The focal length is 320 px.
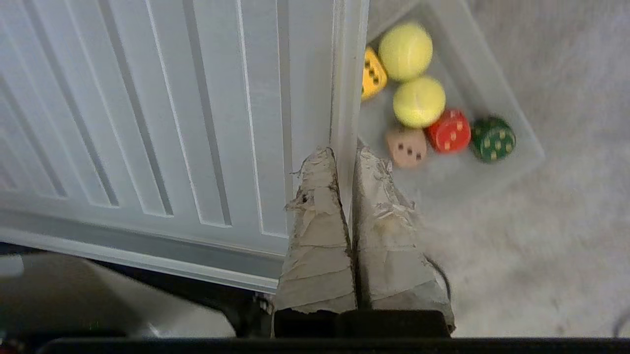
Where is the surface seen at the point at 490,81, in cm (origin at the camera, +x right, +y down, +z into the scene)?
(22.6, -12.4, 40.8)

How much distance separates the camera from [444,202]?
514mm

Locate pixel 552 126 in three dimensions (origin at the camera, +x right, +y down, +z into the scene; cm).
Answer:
(34.7, -7.5, 46.0)

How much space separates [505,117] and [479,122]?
0.112 ft

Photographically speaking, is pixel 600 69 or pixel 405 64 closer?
pixel 405 64

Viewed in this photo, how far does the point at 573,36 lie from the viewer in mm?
410

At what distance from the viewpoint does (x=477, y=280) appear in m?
0.582

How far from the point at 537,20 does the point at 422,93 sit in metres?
0.186

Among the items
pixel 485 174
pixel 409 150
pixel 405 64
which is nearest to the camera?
pixel 405 64

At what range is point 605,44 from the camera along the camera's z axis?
41.3cm

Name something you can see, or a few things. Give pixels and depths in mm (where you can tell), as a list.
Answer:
- ribbed tray (147,108)
- dice (449,130): 409 mm
- clear box (511,103)

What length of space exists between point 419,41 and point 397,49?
0.083ft

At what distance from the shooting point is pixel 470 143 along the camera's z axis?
44.3cm

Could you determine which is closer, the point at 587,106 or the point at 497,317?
the point at 587,106

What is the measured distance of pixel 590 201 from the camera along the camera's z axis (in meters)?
0.512

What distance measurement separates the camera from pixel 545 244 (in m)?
0.547

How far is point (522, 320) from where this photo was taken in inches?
24.60

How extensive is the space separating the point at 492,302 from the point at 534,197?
0.753 ft
